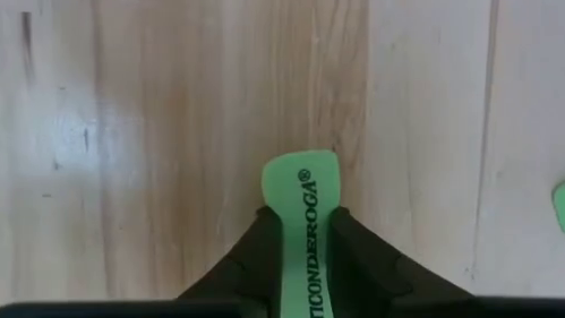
Operator: From pixel 20,110, how far is pixel 285,32? Report lengths in inches.
Robot: 2
Operator: From the camera, how far is pixel 285,32? Report lengths in inches.
Robot: 3
Operator: In this picture, how far from the camera is pixel 119,156? Report lengths in inches.
Robot: 3
